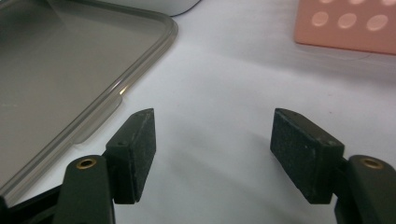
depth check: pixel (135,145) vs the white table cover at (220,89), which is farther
The white table cover at (220,89) sits farther back.
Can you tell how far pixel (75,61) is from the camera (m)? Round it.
Pixel (75,61) sits about 0.19m away.
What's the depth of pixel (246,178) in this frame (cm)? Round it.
I'd say 10cm.
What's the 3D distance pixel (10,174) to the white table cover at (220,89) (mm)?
It comes to 144mm.
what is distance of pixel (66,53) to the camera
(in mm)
It's about 201mm away.
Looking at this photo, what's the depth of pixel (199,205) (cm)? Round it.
Roughly 10cm.
